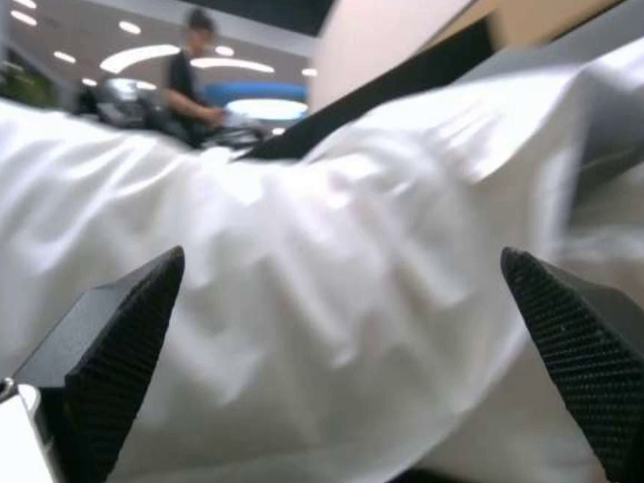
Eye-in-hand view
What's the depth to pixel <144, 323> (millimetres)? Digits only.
93
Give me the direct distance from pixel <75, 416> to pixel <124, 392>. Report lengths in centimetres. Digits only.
1.6
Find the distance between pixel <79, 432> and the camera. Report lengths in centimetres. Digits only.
7.1
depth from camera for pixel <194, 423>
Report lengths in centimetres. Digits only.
15.7
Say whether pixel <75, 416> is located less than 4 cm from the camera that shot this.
no
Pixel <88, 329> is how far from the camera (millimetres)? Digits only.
79
